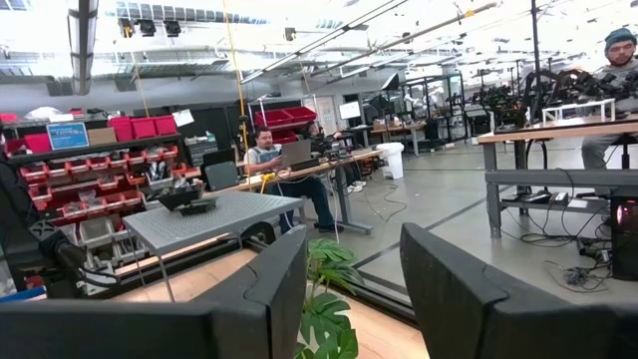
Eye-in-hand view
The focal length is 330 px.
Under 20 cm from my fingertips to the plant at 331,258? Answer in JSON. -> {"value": false}
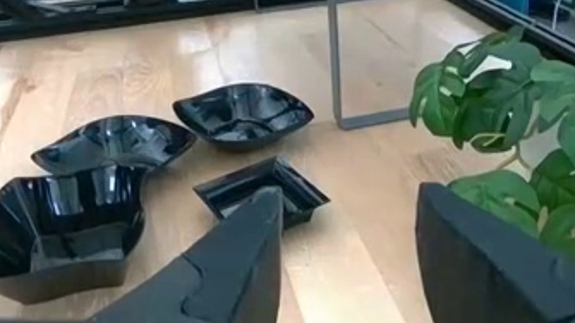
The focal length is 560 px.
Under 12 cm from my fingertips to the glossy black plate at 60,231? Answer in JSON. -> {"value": false}
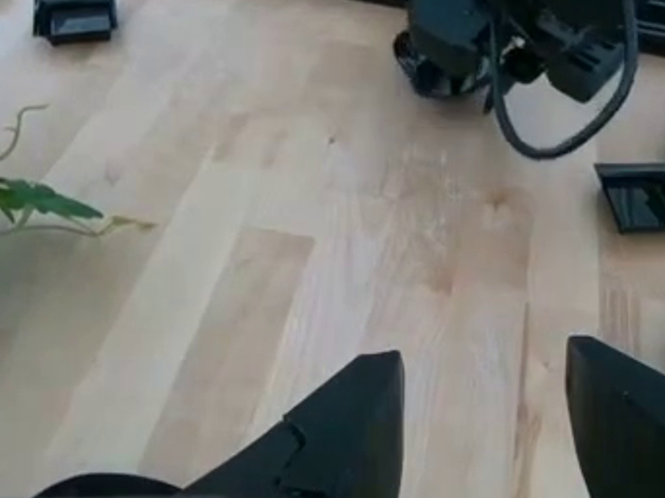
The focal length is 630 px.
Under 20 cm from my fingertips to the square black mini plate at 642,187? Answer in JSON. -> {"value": false}
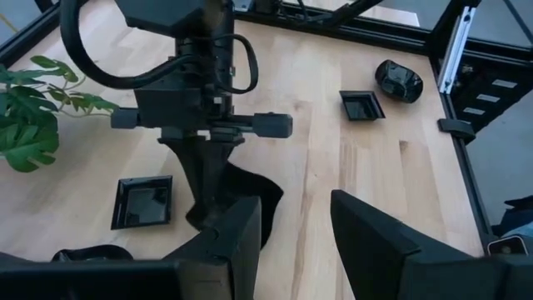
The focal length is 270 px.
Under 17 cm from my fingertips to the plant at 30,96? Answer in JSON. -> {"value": false}
